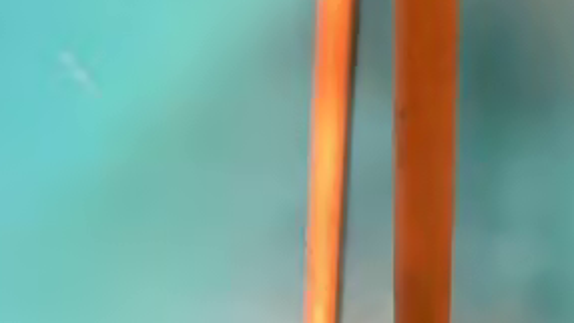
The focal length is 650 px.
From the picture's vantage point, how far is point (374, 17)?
13.6 centimetres

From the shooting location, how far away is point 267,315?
0.16 m

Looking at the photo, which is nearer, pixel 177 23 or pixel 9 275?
pixel 177 23

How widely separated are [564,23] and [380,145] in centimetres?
4.6

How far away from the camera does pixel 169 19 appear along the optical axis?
0.480 feet

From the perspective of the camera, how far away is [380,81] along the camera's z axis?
0.14 metres

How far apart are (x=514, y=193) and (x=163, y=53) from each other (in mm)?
82

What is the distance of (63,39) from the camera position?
0.15 m

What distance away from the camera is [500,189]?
0.14m

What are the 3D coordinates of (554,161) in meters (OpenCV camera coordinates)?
(0.058, 0.000, 0.133)

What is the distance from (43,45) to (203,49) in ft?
0.12

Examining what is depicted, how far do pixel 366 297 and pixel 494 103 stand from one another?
0.176ft

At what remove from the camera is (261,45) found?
143mm

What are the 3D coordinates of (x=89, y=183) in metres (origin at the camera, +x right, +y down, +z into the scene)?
(-0.044, 0.005, 0.160)

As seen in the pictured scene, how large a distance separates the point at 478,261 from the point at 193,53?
0.08m

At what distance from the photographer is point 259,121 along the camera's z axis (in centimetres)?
14.7

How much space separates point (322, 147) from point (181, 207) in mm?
36

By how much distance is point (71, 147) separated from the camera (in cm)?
15.9

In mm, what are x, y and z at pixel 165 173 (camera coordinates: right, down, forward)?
(-26, 3, 155)
